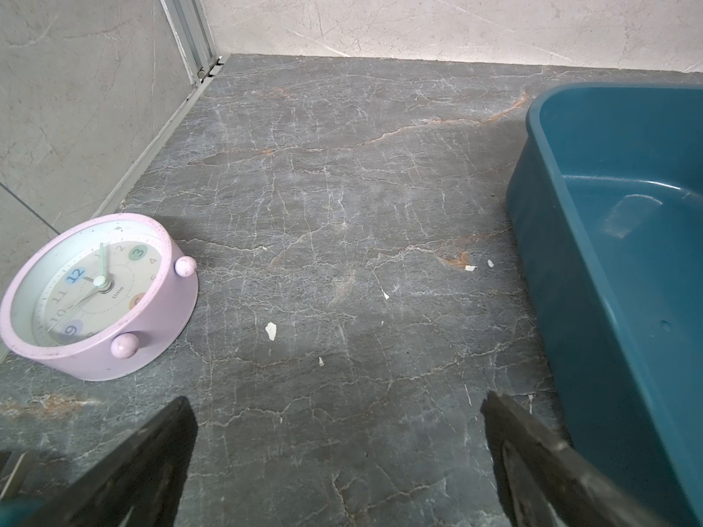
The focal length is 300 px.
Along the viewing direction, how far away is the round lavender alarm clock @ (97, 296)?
15.8 centimetres.

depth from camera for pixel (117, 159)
29.3 centimetres.

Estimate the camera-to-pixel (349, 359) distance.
16.5 centimetres.

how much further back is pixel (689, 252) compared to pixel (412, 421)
4.5 centimetres.

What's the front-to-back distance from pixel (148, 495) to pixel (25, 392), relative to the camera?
7.4 centimetres.

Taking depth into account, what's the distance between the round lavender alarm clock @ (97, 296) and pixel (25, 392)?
6.1 centimetres.

